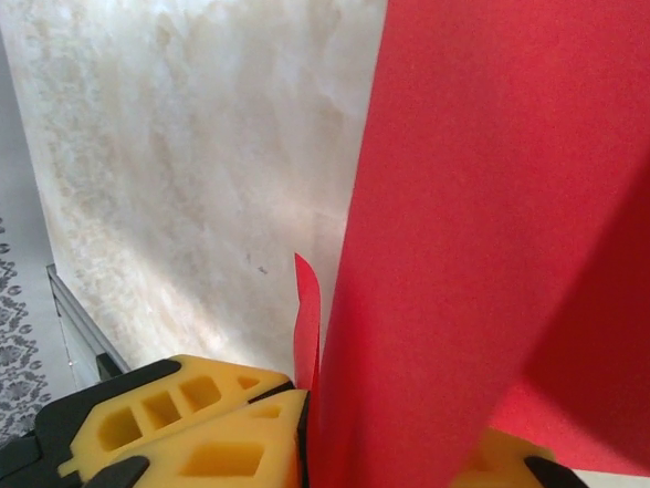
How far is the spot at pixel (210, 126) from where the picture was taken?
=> 0.179 meters.
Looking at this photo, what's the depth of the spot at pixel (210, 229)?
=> 0.202 meters.
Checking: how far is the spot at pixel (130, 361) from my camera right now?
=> 0.373 meters.
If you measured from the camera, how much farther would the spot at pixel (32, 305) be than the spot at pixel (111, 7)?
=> 0.361 meters.
